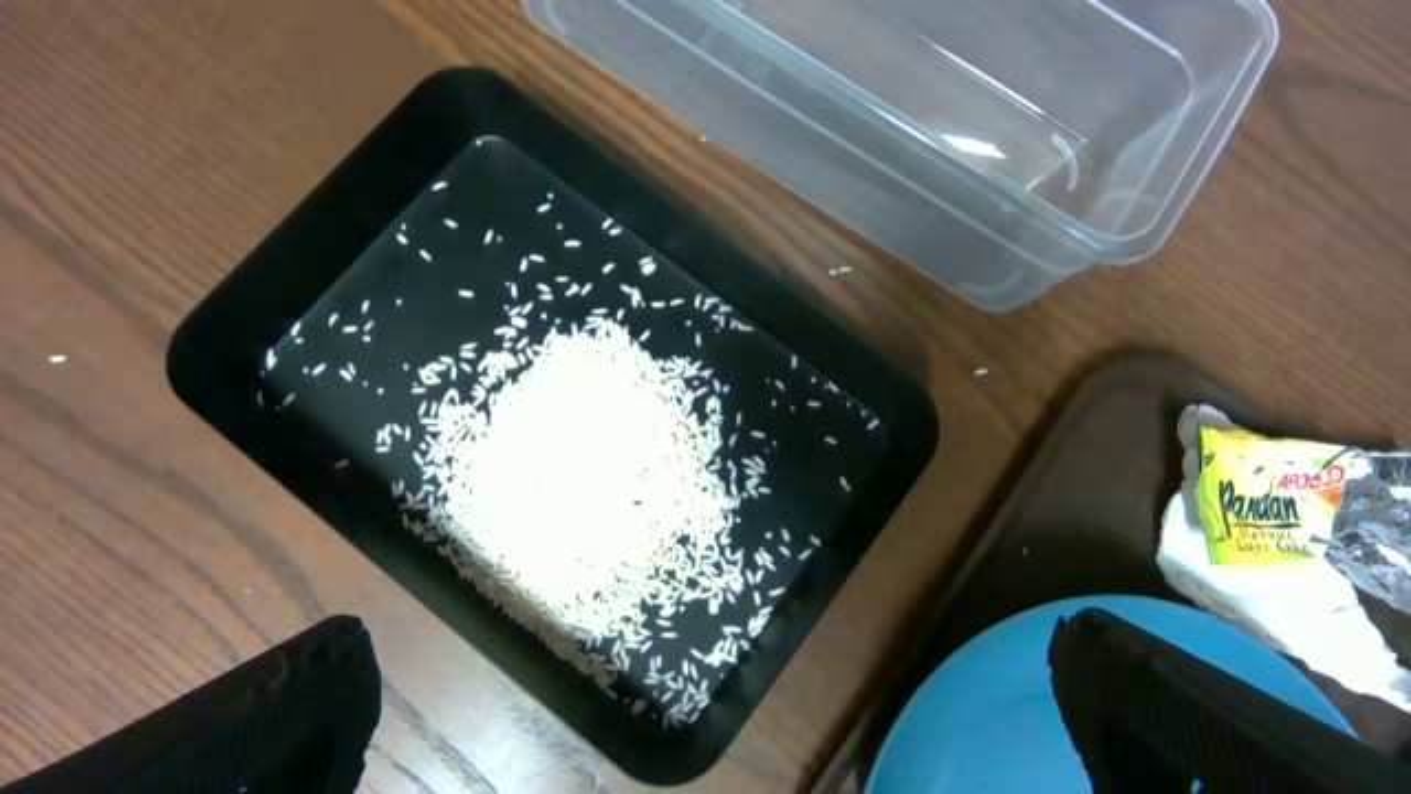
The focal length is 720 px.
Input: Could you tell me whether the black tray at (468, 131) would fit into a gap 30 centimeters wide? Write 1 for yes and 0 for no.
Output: 1
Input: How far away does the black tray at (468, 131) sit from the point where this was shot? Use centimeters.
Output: Roughly 34.0 centimeters
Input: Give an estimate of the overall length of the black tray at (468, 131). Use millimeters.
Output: Roughly 277 millimeters
